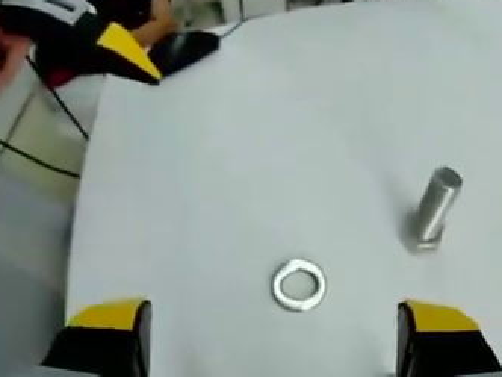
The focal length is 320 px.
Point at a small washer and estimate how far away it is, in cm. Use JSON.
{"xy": [297, 265], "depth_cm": 20.3}
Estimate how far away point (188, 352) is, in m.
0.174
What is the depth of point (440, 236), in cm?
18.8
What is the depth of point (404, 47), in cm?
36.0
